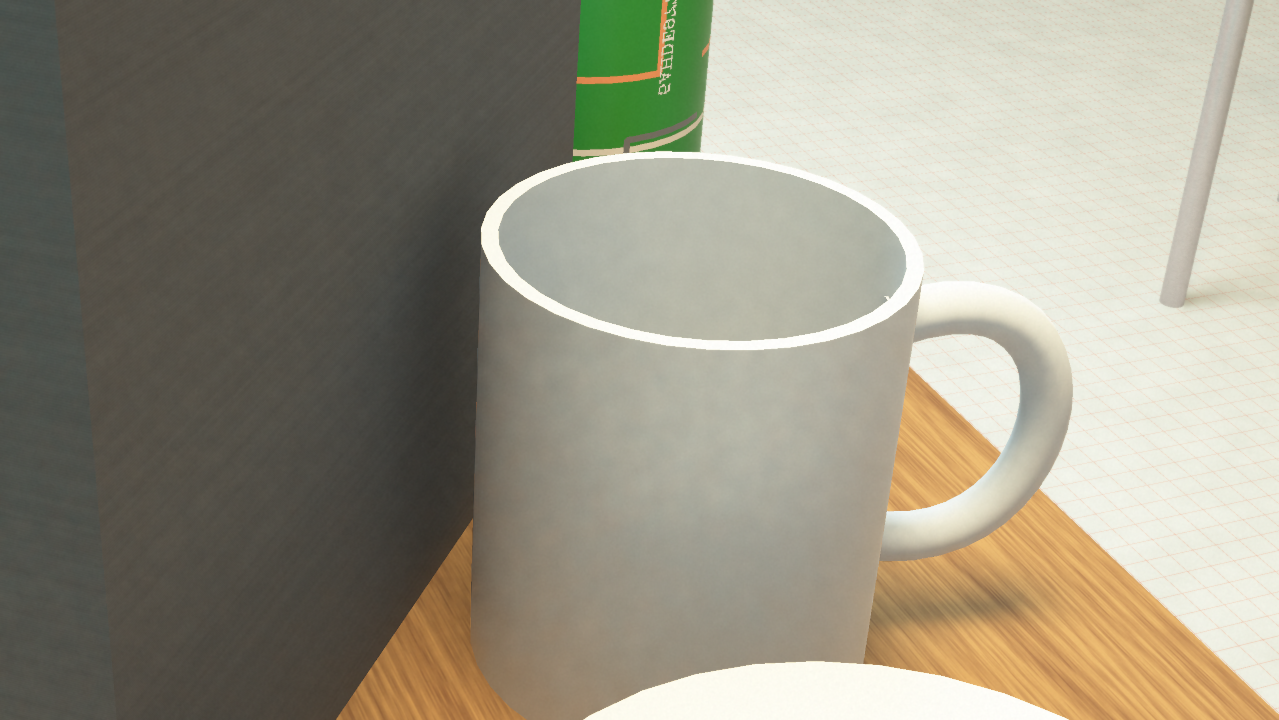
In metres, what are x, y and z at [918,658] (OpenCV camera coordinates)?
(0.055, 0.059, 0.383)

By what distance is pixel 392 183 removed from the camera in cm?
32.9

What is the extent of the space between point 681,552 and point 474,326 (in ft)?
0.274

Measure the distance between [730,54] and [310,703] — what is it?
8.356ft

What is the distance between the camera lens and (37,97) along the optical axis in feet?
0.733

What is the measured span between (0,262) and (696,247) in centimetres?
17.2

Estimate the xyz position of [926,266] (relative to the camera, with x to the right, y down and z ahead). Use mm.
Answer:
(336, -109, 2262)

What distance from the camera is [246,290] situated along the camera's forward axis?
28.1 cm

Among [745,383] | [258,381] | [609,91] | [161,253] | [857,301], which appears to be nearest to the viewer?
[161,253]

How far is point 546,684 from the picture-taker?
351mm

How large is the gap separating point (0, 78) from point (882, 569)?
236 mm

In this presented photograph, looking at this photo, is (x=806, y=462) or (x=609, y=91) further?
(x=609, y=91)

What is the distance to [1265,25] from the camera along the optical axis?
3.103m

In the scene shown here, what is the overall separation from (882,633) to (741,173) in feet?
0.317

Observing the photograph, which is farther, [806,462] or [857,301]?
[857,301]

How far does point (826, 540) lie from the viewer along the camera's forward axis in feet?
1.104

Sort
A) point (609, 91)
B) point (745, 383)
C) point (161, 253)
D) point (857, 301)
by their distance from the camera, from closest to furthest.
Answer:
point (161, 253) → point (745, 383) → point (857, 301) → point (609, 91)

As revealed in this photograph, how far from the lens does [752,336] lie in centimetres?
38.9

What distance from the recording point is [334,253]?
31.1 cm

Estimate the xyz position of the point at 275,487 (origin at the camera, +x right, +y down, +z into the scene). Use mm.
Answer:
(-58, 20, 306)

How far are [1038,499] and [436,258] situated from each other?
0.157 meters

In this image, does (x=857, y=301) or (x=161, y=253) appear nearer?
(x=161, y=253)

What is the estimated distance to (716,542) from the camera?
327 mm
